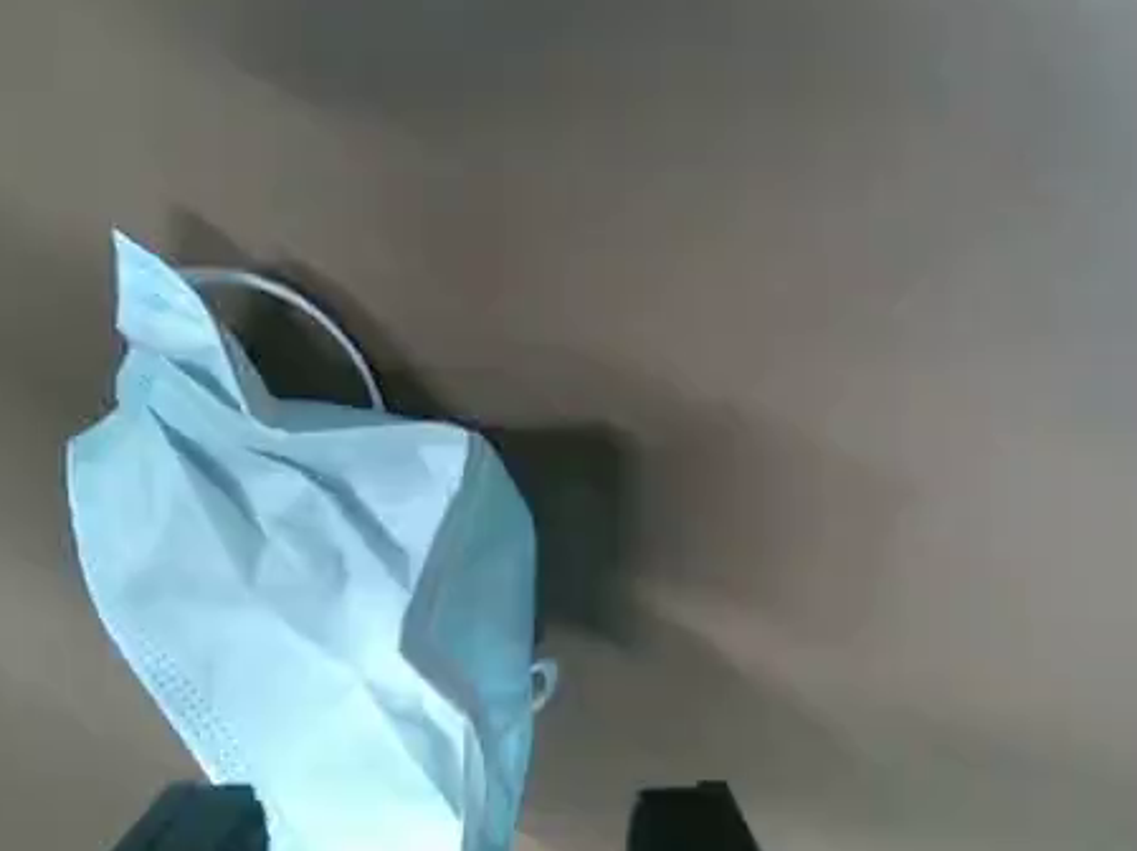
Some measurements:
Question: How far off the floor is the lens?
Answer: 168 mm

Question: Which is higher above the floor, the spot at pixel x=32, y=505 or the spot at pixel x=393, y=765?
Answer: The spot at pixel x=393, y=765

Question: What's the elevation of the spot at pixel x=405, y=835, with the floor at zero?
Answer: 45 mm

